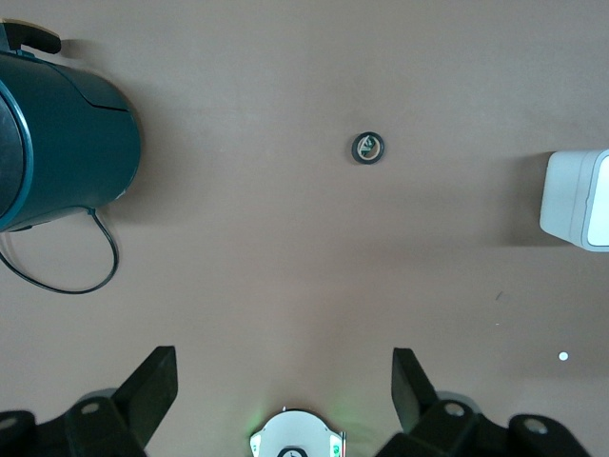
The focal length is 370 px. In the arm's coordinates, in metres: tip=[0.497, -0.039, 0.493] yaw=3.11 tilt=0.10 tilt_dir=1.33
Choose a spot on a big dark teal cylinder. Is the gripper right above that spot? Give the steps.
Big dark teal cylinder: at (58, 134)
Where the gripper would land: (307, 214)
Gap right in the image ≈ -0.288 m
Gap up in the image ≈ 0.130 m
Image right, in the arm's axes = (cos(yaw), sin(yaw)) = (cos(3.11), sin(3.11)) = (-1.000, 0.032)
Image up, in the arm's axes = (-sin(yaw), cos(yaw)) = (-0.032, -1.000)
Move = gap right · image right + gap up · image up = -0.288 · (-1.000, 0.032) + 0.130 · (-0.032, -1.000) = (0.284, -0.139) m
Goal = tip + move = (0.497, -0.039) + (0.284, -0.139) = (0.781, -0.178) m
Distance to move = √(0.284² + (-0.139)²) = 0.316 m
Lined up (within 0.02 m)? 0.316 ≥ 0.02, so no
